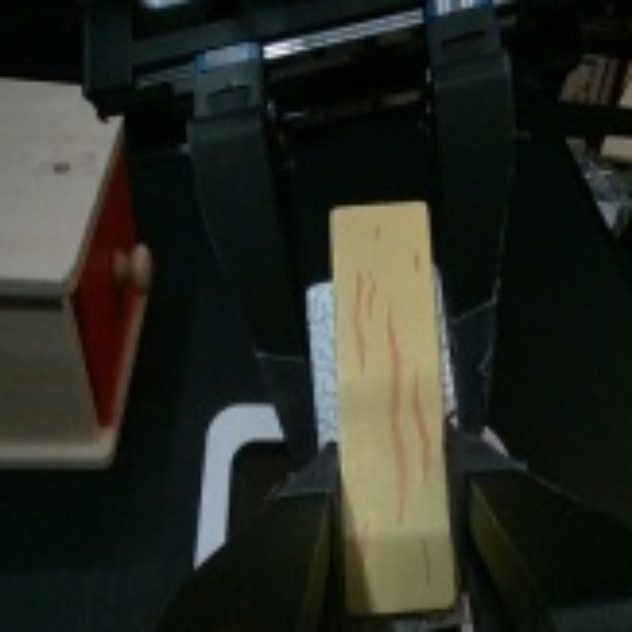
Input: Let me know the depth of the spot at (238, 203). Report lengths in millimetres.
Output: 152 millimeters.
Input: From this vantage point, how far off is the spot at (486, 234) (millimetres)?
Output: 150 millimeters.
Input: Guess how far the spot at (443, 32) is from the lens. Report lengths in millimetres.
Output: 148 millimeters.
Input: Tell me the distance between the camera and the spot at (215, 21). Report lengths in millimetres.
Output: 158 millimeters.
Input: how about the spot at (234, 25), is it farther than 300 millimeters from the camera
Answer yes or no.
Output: No.
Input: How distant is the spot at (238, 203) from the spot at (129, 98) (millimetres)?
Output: 36 millimeters.
